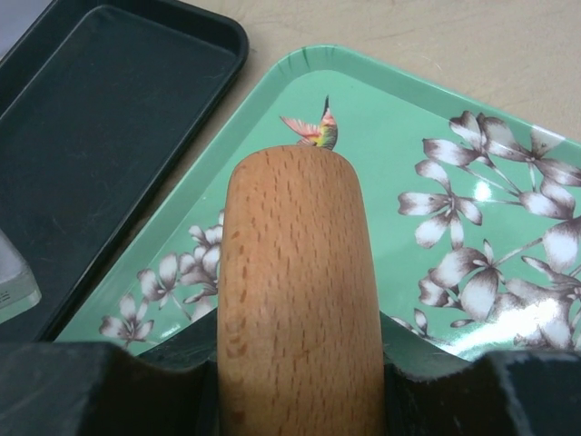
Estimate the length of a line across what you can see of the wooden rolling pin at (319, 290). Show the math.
True span ≈ 3.2 cm
Edges: (219, 290), (375, 290)
Span in pixels = 375 − 219 = 156 px
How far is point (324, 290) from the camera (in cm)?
7.6
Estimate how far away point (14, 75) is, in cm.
38.3
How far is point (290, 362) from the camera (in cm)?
6.9
